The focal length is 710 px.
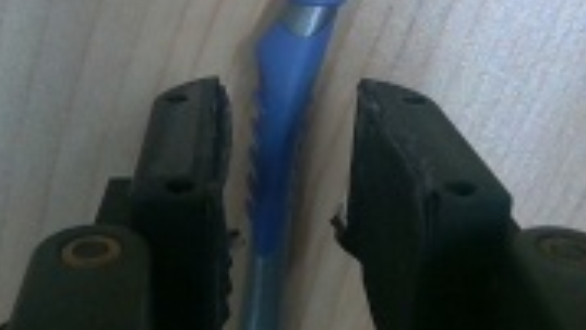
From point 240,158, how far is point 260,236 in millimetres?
18

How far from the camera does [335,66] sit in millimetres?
122

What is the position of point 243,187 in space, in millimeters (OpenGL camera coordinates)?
(-9, -4, -120)

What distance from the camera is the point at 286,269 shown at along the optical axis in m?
0.13

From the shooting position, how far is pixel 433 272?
7.7 centimetres

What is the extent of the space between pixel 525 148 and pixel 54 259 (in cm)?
8.5

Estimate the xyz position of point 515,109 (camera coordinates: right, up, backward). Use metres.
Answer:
(0.037, 0.010, -0.124)

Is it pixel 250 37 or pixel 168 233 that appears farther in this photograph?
pixel 250 37

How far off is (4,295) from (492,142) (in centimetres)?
9.4

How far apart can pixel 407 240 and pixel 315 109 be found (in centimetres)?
4.8

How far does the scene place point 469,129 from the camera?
4.93 inches

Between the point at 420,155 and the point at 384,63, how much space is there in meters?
0.04

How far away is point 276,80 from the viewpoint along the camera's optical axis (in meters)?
0.10

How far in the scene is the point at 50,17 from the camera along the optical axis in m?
0.12

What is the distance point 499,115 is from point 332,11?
0.116 feet

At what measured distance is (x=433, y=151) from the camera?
0.270ft

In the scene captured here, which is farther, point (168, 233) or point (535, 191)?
point (535, 191)

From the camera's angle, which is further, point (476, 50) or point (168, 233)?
point (476, 50)

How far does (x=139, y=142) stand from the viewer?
0.12m

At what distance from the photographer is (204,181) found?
0.253ft

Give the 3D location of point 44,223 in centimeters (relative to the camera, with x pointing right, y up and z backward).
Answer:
(-4.6, -1.1, -12.9)
